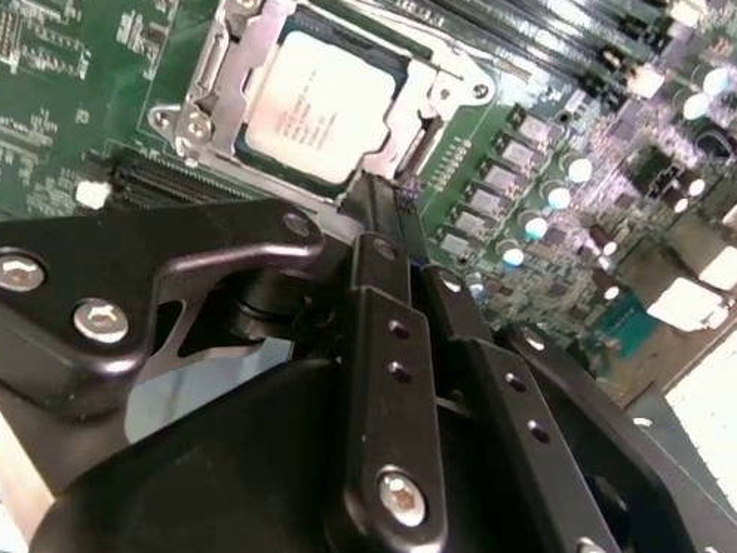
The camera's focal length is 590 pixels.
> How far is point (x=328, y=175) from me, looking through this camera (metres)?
It's roughly 0.204 m from the lens.
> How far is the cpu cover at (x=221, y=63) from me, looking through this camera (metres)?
It's roughly 0.181 m from the lens.
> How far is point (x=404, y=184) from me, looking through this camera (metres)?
It's roughly 0.211 m from the lens.
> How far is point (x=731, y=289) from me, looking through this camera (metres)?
It's roughly 0.216 m from the lens.
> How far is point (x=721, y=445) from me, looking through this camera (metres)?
It's roughly 0.205 m from the lens.
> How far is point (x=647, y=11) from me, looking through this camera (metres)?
It's roughly 0.181 m from the lens.
